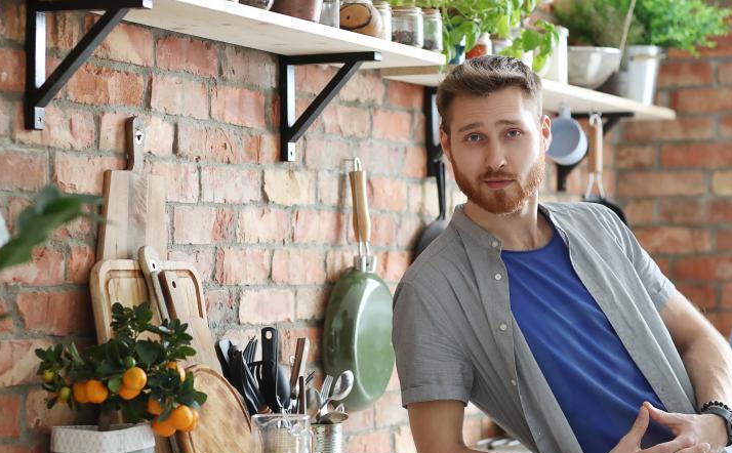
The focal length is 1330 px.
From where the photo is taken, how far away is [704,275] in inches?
155

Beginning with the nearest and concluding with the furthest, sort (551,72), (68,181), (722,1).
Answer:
1. (68,181)
2. (551,72)
3. (722,1)

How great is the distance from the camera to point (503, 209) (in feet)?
7.63

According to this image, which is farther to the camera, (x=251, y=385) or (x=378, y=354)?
(x=378, y=354)

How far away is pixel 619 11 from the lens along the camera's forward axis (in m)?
3.58

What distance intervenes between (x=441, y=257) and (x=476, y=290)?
92 millimetres

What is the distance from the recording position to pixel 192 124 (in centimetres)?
231

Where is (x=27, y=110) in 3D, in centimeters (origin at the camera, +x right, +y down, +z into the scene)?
(-50, -17, 196)

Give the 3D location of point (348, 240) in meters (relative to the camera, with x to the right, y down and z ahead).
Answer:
(-0.04, 0.03, 2.77)

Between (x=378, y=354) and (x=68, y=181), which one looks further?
(x=378, y=354)

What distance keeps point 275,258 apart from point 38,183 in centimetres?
64

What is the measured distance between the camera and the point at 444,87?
238 cm

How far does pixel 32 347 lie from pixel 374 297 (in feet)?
2.96

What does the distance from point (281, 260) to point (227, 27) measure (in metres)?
0.54

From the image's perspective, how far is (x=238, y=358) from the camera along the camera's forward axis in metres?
2.21

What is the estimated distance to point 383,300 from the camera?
274 cm

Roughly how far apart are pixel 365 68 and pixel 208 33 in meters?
0.54

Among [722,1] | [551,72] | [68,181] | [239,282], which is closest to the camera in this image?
[68,181]

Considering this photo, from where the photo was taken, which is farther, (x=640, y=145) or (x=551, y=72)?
(x=640, y=145)

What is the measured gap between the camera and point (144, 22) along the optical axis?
2141 millimetres

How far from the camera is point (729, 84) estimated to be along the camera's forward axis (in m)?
3.91

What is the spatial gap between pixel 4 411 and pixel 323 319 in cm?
88

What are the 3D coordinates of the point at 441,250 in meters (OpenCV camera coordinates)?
(0.13, 0.04, 2.37)
